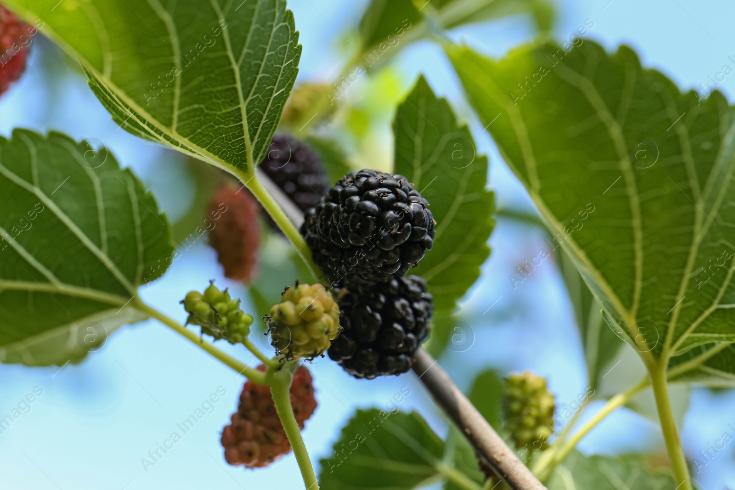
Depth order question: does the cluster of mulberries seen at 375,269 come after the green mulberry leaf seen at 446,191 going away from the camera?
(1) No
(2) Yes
(1)
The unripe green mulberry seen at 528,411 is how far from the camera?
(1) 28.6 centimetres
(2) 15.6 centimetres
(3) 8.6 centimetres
(2)
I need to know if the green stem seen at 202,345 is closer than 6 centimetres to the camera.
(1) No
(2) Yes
(1)
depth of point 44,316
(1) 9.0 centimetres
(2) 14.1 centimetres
(2)
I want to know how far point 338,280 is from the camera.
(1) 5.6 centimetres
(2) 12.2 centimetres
(2)
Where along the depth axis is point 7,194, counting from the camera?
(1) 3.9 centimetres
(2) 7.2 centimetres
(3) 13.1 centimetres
(3)
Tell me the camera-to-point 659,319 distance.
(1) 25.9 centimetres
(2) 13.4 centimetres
(2)
